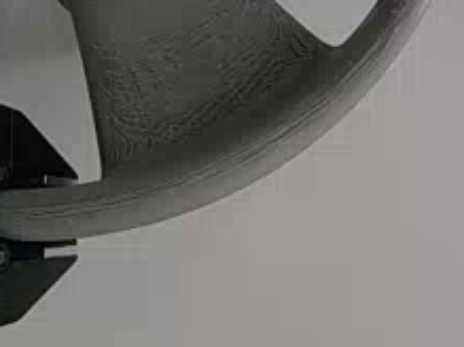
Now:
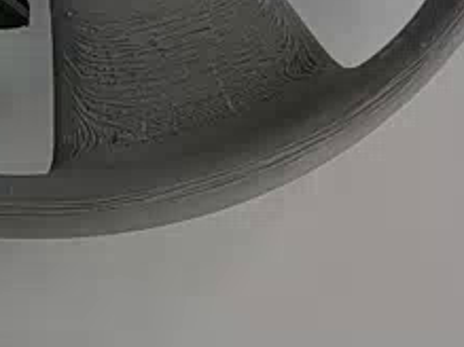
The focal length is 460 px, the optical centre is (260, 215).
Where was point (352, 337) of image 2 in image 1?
[289, 300]
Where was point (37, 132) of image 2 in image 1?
[80, 161]
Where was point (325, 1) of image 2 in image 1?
hidden
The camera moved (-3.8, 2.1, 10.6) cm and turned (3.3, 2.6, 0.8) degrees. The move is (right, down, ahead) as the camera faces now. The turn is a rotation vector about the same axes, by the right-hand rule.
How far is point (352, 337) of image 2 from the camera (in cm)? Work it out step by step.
Same point in image 1: (289, 300)
Lens distortion: small
Without the rotation = (289, 300) rotated by (-3.3, -2.6, -0.8) degrees = (270, 327)
Parallax in x = 270 - 352 = -82 px
Pixels from centre = 270 - 260 = 10 px
Depth = (focal length · move right - pixels from centre · move ahead) / parallax = (460 · (-3.8) - 10 · 10.6) / (-82) = (-1748 - 106) / (-82) = -1854 / (-82) = 22.6 cm
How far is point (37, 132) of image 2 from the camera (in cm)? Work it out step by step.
Same point in image 1: (80, 161)
Lens distortion: small
Without the rotation = (80, 161) rotated by (-3.3, -2.6, -0.8) degrees = (56, 190)
Parallax in y = 190 - 132 = 58 px
Pixels from centre = 190 - 215 = -25 px
Depth = (focal length · move down - pixels from centre · move ahead) / parallax = (460 · 2.1 - (-25) · 10.6) / 58 = (966 - (-265)) / 58 = 1231 / 58 = 21.2 cm
